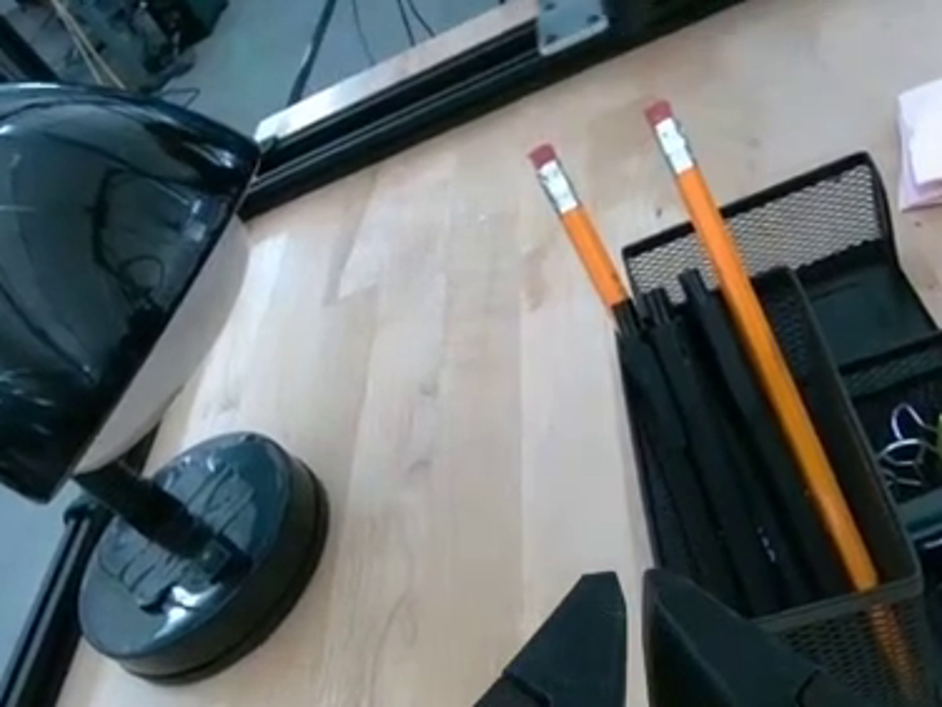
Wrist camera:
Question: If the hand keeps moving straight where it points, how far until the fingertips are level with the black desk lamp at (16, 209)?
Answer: 12.2 centimetres

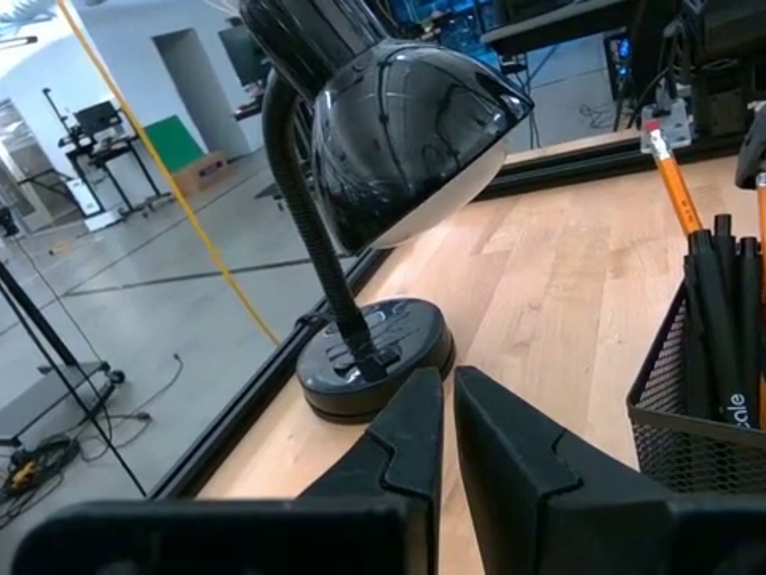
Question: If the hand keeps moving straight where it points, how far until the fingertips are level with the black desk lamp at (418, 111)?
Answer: 17.3 centimetres

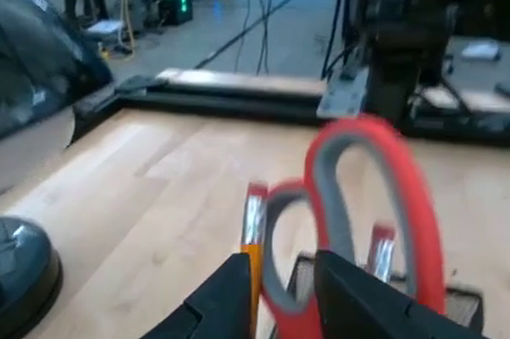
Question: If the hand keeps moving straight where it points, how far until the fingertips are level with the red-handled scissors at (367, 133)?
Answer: 1.9 centimetres

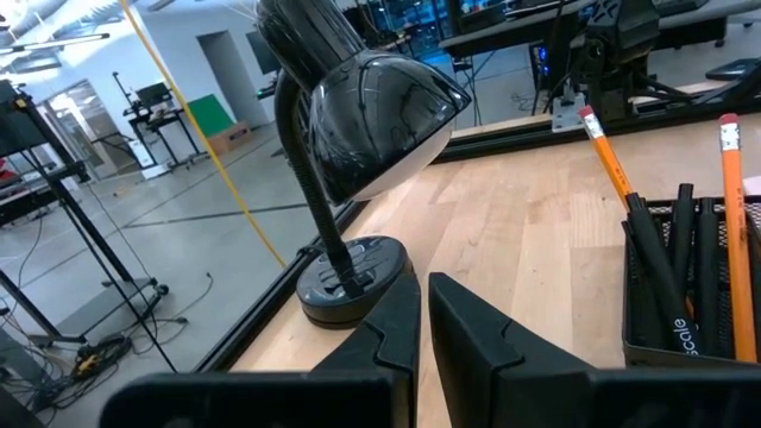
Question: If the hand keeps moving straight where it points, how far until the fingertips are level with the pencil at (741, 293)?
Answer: 4.7 centimetres

